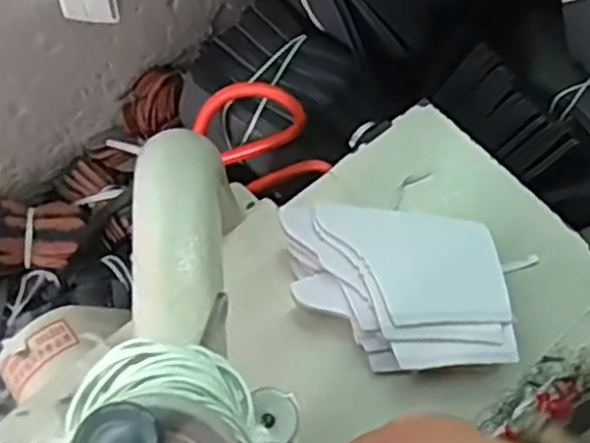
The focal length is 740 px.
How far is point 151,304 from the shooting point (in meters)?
0.319

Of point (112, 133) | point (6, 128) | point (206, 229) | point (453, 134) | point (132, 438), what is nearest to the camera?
point (132, 438)

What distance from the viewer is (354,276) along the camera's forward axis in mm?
420

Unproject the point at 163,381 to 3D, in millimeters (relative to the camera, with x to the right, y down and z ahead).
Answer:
(-41, 50, 234)

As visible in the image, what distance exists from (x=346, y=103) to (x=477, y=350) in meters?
0.224

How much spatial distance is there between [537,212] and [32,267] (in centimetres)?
37.3

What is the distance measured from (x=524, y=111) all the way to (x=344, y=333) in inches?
8.07

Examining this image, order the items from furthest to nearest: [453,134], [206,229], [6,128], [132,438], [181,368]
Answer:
[6,128] → [453,134] → [206,229] → [181,368] → [132,438]

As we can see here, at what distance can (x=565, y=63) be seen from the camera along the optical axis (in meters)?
0.567

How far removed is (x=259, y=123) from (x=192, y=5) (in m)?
0.119

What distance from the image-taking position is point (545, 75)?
57.8cm

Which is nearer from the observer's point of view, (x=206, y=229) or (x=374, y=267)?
(x=206, y=229)

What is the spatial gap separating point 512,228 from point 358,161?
0.355 feet

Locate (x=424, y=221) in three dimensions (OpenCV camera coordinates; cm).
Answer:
(7.6, 0.0, 43.3)

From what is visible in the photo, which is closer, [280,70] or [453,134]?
[453,134]

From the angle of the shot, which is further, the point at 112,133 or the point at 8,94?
the point at 112,133

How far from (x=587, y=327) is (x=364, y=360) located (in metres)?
0.135

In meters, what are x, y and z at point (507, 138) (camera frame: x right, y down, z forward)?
(0.150, -0.058, 0.514)

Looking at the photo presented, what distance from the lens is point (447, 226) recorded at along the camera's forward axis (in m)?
0.431

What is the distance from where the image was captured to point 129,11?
54.4cm

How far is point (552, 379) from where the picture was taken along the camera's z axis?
420 mm

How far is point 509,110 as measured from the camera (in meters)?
0.511

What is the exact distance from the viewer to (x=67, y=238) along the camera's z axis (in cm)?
57.6
